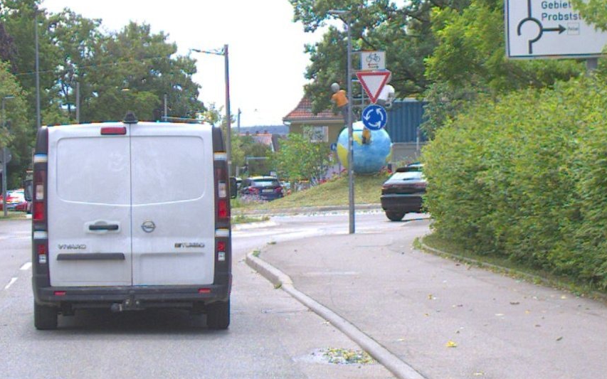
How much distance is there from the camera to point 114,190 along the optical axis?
2164 centimetres

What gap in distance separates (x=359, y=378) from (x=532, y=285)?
10.2 metres

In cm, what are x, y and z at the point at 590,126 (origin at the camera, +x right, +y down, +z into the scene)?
(324, -71, 2776)

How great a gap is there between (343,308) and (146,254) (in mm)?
3688

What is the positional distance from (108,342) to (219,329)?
1.60m

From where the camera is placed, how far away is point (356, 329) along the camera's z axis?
21.9 metres

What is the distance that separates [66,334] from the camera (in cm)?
2126

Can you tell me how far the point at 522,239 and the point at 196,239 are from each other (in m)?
14.1

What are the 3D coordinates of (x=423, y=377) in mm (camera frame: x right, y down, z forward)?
(839, 1309, 17052)

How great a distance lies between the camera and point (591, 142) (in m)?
27.5

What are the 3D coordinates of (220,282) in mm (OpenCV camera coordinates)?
(-729, 811, 21368)

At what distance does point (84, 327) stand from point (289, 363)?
14.0 feet

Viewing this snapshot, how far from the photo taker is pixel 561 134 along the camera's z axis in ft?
96.5

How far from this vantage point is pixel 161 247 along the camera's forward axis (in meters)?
21.6

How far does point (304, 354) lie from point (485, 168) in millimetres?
18406

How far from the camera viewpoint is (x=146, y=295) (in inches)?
847

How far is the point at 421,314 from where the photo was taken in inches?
908

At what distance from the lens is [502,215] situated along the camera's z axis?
35722mm
